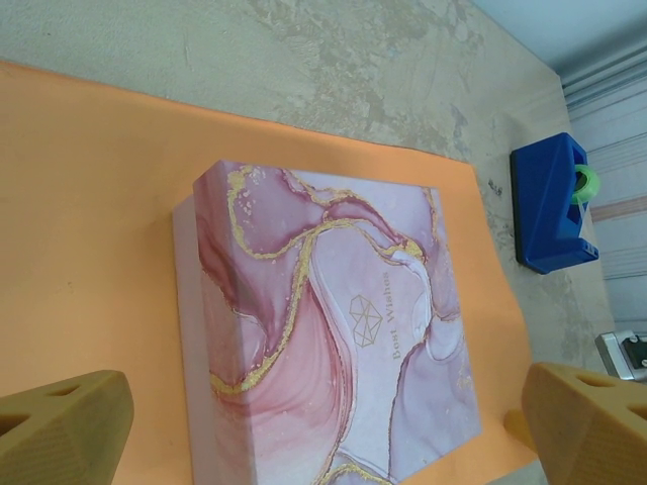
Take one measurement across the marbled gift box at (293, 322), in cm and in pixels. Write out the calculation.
Real span: about 15.8 cm
Edge pixels: (182, 332), (459, 309)
Span in pixels = sqrt((459 - 182)^2 + (332 - 309)^2) = 278 px
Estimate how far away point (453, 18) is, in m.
0.488
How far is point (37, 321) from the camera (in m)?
0.168
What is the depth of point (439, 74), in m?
0.434
